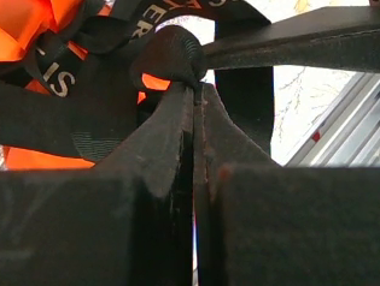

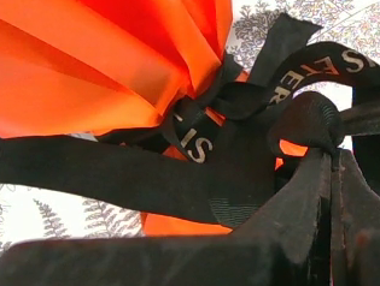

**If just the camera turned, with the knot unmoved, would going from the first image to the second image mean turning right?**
No

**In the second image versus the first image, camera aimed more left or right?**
Left

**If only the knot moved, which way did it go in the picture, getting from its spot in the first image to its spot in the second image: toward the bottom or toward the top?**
Toward the bottom

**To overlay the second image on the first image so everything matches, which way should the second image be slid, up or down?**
Up

